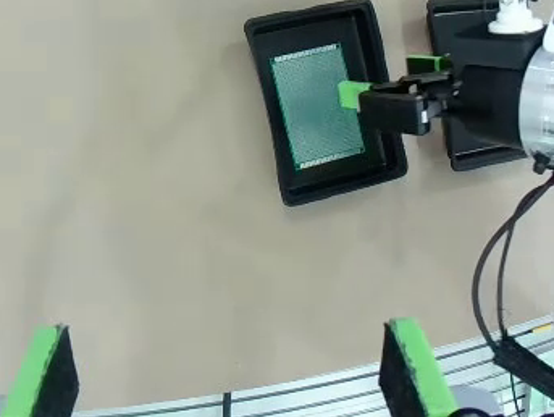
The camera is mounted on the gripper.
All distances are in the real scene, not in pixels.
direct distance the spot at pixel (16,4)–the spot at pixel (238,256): 0.347 m.
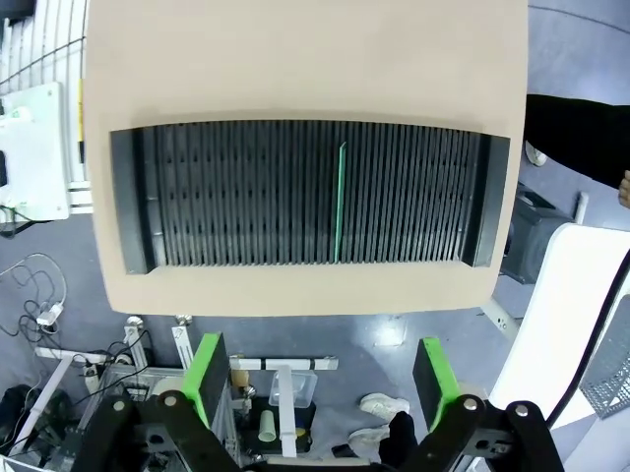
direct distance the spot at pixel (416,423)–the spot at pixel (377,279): 1.995 m.
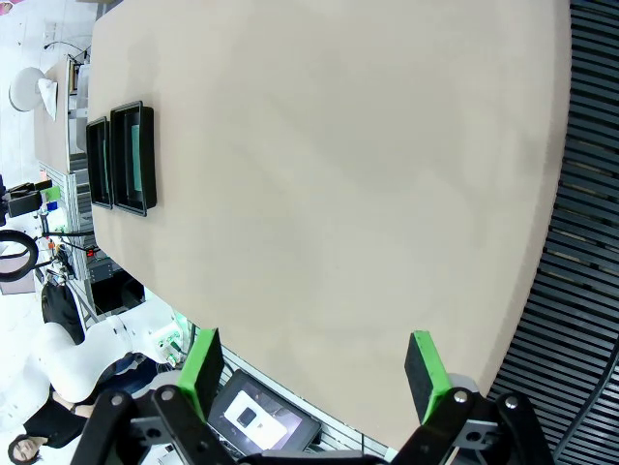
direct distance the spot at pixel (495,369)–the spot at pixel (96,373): 0.827 m.
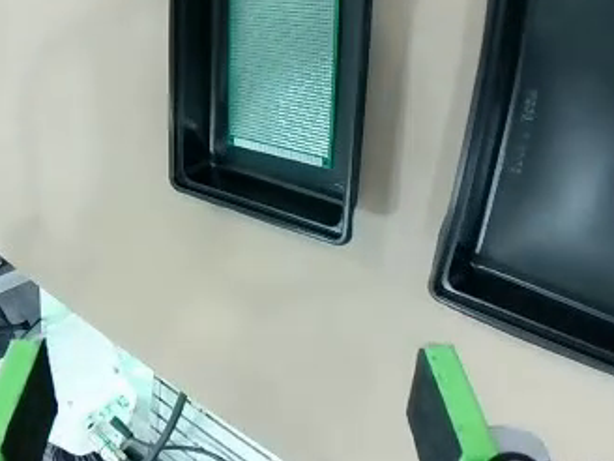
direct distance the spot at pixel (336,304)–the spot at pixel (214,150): 0.130 m.
